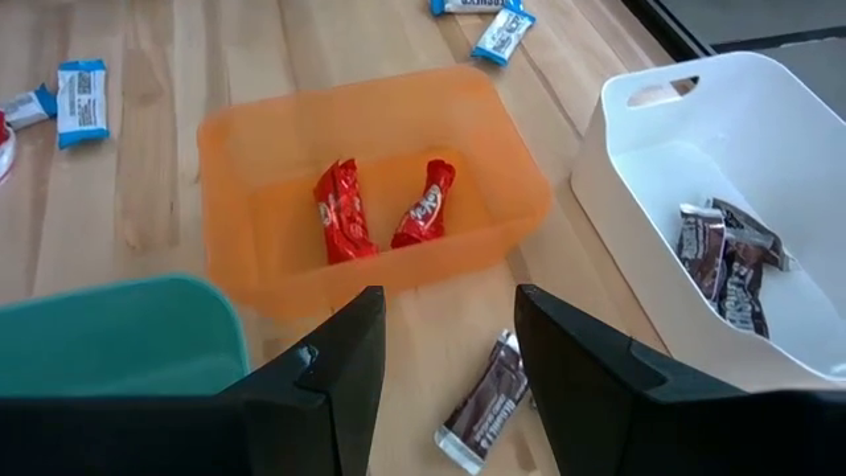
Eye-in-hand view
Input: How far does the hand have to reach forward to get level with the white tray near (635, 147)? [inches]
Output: That'd be 9.5 in.
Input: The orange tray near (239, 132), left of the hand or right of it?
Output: Left, judging by the image.
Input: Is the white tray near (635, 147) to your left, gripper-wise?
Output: no
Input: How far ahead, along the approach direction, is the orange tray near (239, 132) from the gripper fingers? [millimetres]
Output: It's 179 mm.
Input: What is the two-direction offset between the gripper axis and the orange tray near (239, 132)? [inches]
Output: Go 4.9 in to the left and 0.8 in up.
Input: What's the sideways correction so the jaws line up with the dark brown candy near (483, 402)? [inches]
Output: Approximately 0.9 in to the right.
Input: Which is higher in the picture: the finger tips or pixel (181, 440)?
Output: In the picture, the finger tips appear higher than pixel (181, 440).
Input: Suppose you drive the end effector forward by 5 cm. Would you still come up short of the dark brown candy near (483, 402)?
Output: yes
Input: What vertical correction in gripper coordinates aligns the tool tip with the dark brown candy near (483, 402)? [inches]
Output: Move the gripper 4.4 in down.
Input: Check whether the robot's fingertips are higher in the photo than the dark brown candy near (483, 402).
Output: Yes.
